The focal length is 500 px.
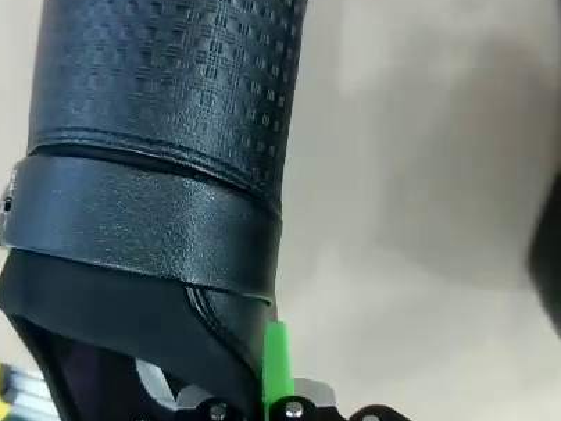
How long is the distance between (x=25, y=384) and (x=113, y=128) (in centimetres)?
57.5

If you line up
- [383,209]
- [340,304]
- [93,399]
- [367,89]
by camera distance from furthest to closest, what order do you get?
[340,304]
[383,209]
[367,89]
[93,399]

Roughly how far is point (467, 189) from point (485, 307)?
8.0 cm

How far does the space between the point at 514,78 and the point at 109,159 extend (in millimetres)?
225

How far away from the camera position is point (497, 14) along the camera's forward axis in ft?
0.757

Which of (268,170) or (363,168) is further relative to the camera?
(363,168)

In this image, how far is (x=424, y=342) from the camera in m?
0.305

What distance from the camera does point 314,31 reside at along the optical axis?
0.798 feet

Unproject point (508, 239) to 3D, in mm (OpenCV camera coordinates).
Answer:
(134, 17, 275)

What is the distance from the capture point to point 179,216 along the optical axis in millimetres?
93

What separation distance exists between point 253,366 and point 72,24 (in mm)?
83

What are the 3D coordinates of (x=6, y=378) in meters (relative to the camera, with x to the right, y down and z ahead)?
(-0.329, 0.204, 0.524)

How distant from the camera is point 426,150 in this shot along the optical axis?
0.261m

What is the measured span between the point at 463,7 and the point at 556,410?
29.1cm

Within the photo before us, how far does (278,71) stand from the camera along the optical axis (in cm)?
10.8

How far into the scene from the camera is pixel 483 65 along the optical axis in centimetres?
24.1

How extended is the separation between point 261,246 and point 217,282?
15mm

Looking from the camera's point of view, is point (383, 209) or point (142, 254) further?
point (383, 209)

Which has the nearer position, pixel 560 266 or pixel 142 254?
pixel 142 254

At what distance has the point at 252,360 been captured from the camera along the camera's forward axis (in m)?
0.105

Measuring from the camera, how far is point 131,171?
92mm

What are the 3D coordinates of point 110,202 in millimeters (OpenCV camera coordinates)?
(-32, -2, 91)

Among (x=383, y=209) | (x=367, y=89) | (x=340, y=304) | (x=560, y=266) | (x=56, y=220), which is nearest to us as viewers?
(x=56, y=220)
